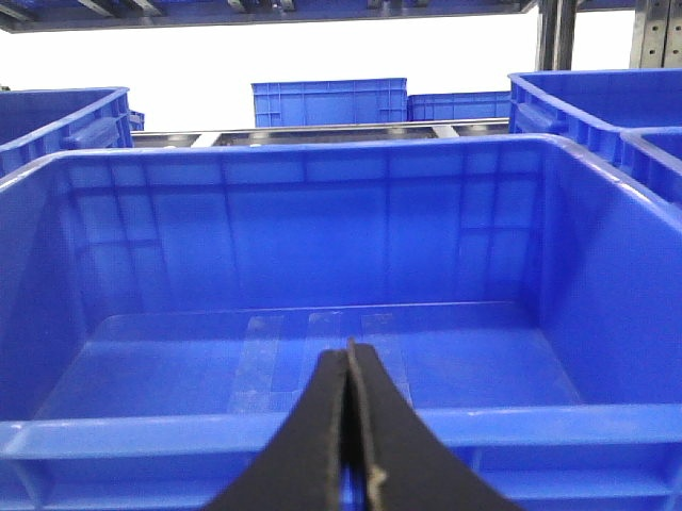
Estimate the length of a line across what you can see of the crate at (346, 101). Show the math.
Actual size ≈ 33.8 cm
Edge pixels: (254, 105), (406, 99)
Apparent size = sqrt((406 - 254)^2 + (105 - 99)^2) = 152 px
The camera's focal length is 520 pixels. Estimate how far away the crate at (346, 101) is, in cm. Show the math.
Distance = focal length * actual size / apparent size = 520 * 33.8 / 152 = 115.6 cm
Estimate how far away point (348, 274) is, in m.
0.464
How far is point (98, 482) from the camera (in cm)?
19.0
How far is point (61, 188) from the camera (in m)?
0.421
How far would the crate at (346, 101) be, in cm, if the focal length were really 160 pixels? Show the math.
Distance = focal length * actual size / apparent size = 160 * 33.8 / 152 = 35.6 cm
